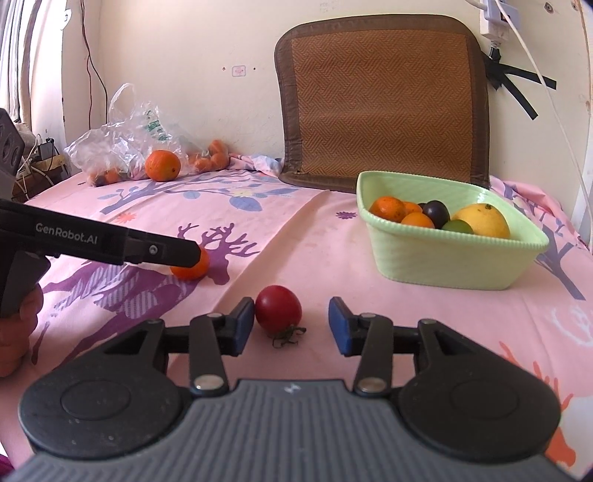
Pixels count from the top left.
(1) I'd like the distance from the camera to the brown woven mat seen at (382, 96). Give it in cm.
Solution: In camera coordinates, the brown woven mat seen at (382, 96) has a depth of 41.5cm.
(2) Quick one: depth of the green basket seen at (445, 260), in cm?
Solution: From the viewpoint of this photo, the green basket seen at (445, 260) is 17.4cm away.
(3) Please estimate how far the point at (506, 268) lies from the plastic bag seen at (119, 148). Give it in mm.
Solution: Measured point to point, the point at (506, 268) and the plastic bag seen at (119, 148) are 672mm apart.
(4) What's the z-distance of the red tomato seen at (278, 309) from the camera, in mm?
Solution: The red tomato seen at (278, 309) is at a depth of 137mm.
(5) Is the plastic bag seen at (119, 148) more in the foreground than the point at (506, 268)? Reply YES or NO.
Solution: NO.
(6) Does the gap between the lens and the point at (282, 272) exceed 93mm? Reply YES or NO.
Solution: YES.
